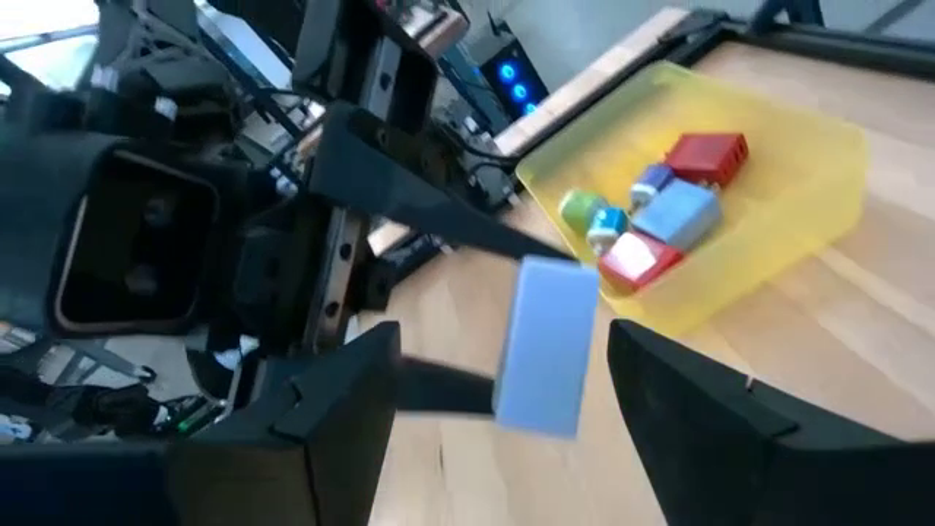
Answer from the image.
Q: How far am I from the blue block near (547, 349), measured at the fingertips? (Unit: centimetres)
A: 1.6
